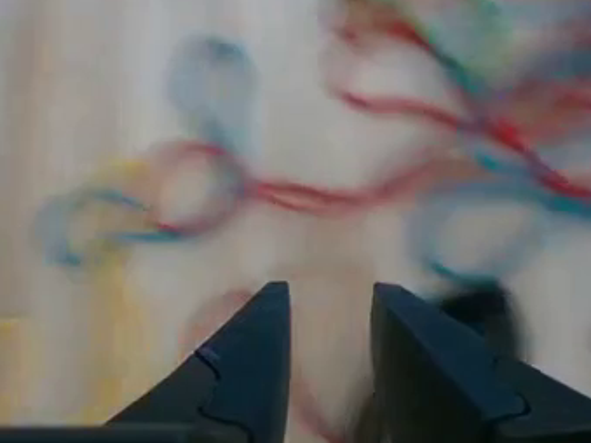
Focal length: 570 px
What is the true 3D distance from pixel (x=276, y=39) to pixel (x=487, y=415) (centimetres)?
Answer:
approx 17.7 centimetres
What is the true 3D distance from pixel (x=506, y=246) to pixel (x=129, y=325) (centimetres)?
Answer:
approx 12.3 centimetres
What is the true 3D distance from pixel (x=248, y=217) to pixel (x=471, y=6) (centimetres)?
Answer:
approx 10.1 centimetres
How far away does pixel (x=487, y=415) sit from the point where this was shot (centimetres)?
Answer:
Depth: 6.2 centimetres.
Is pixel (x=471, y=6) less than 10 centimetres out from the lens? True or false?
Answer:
False
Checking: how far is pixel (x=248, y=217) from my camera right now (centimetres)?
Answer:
Approximately 19.0 centimetres.
